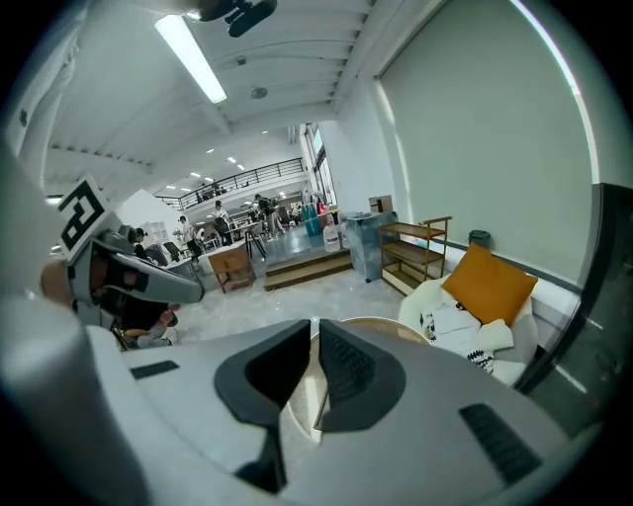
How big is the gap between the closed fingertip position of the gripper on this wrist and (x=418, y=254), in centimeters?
146.8

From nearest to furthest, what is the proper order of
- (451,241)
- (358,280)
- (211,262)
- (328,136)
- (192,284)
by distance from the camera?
(192,284) < (451,241) < (358,280) < (211,262) < (328,136)

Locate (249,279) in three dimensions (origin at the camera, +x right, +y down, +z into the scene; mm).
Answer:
(-1177, 545, 2525)

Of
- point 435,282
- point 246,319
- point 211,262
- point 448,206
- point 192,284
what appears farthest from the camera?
point 211,262

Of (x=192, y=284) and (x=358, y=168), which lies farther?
(x=358, y=168)

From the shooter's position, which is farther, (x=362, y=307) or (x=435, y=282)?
(x=362, y=307)

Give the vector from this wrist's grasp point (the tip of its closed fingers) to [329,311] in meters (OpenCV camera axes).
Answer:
(0.157, 0.595, 1.353)

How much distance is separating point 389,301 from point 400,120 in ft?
6.573

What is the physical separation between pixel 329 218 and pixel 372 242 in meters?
1.403

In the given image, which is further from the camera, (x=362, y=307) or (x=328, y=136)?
(x=328, y=136)

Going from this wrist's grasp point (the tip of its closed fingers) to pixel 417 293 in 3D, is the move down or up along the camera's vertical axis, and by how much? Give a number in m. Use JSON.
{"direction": "down", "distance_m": 0.274}

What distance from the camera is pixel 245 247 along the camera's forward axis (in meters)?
2.602

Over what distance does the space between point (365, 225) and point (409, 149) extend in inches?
40.09

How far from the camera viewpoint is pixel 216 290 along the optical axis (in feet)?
8.537

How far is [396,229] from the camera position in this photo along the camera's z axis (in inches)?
52.89

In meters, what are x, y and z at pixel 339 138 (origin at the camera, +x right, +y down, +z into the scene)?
(0.470, -2.118, 2.465)

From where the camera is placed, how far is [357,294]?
1.627 meters

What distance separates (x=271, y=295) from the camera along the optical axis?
2.033 metres

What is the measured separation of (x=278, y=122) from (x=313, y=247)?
243.9 centimetres

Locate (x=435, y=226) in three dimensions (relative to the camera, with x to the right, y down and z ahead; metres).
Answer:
(1.295, -0.238, 1.341)

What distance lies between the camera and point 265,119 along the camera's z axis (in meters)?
1.983

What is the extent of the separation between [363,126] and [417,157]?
3.028ft

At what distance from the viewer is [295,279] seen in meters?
2.200

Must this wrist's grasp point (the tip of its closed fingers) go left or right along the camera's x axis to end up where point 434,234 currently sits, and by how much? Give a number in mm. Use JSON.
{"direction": "right", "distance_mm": 941}

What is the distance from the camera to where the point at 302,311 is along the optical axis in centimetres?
155.9

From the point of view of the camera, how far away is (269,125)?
80.28 inches

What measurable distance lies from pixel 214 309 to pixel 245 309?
2.072 ft
